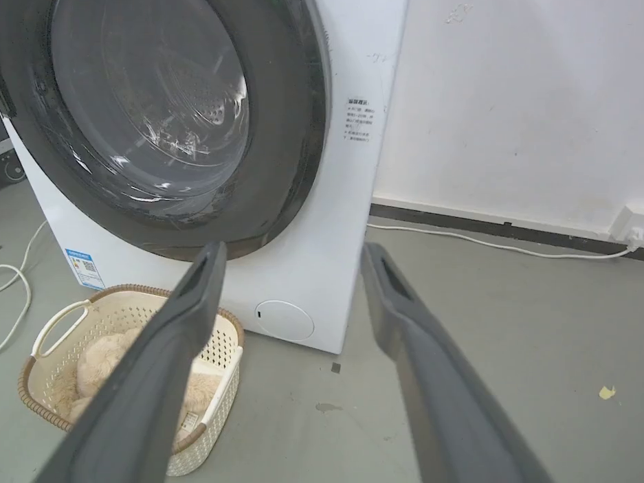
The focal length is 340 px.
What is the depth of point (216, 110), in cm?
46.9
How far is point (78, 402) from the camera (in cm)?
51.0
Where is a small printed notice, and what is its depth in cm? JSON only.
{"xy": [361, 113], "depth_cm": 36.8}
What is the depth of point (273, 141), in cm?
38.4
